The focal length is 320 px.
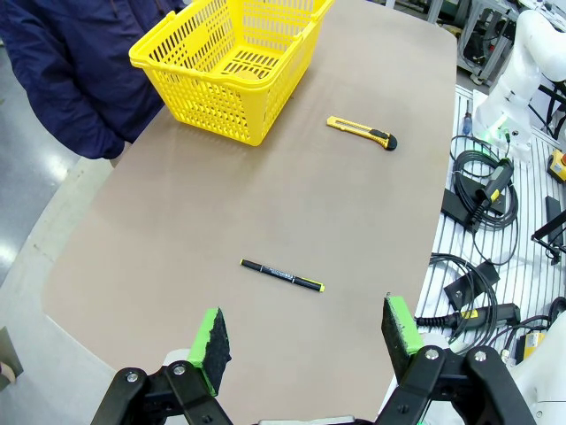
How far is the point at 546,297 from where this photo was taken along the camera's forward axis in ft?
2.01

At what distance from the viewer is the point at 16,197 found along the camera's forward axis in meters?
1.54

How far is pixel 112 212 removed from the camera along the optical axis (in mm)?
523

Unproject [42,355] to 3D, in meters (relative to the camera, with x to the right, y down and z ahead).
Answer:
(-1.188, 0.692, 1.164)

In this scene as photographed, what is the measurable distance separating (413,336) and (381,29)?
92.9cm

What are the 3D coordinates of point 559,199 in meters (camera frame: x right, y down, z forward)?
(0.868, -0.051, 0.730)

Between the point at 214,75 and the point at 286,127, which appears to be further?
the point at 286,127

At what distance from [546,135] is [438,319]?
85.4 cm

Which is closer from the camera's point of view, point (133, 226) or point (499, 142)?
point (133, 226)

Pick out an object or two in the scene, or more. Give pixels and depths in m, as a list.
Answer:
- pen [283,275]: 0.478 m

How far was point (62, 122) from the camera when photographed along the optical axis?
588mm

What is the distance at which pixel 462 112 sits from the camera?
0.84 m

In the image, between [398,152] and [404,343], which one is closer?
[404,343]

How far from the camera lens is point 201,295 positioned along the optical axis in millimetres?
469

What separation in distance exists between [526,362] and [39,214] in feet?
6.97

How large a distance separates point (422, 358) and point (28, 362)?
1.83 meters

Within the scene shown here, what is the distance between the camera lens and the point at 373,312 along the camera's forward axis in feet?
1.52

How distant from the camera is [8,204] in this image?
59.74 inches
